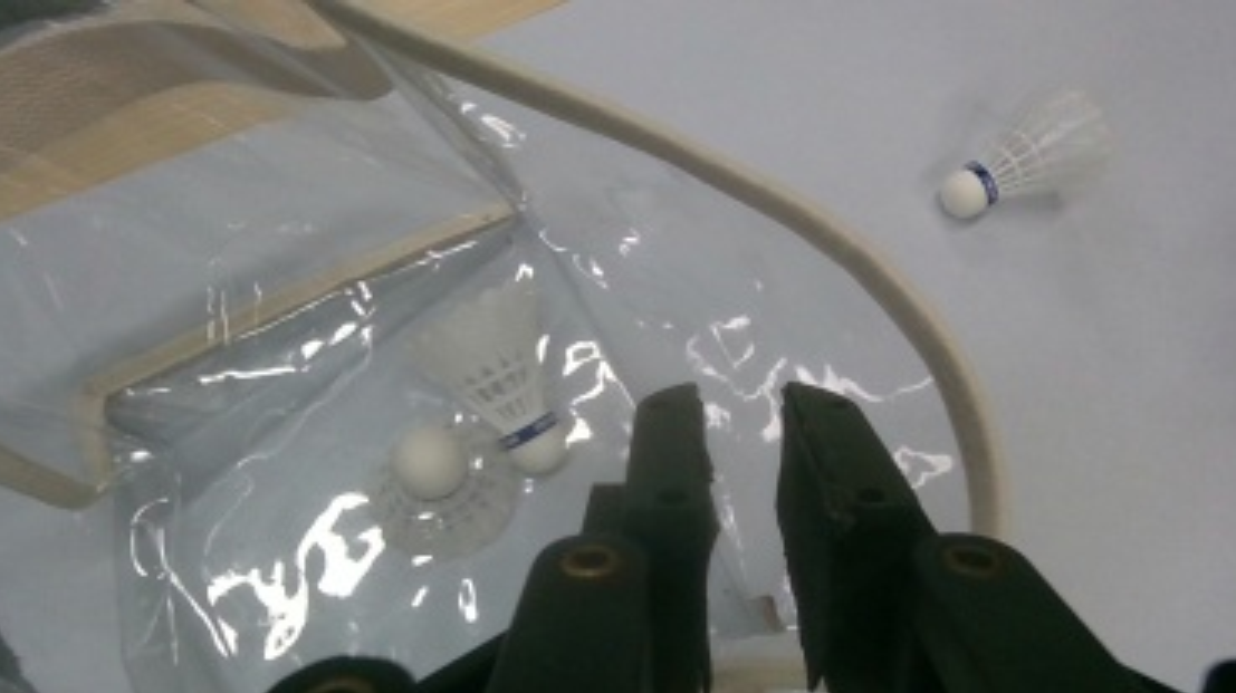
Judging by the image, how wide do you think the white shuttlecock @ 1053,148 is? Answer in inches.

1.5 in

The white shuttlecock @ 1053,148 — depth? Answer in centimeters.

37.6 cm

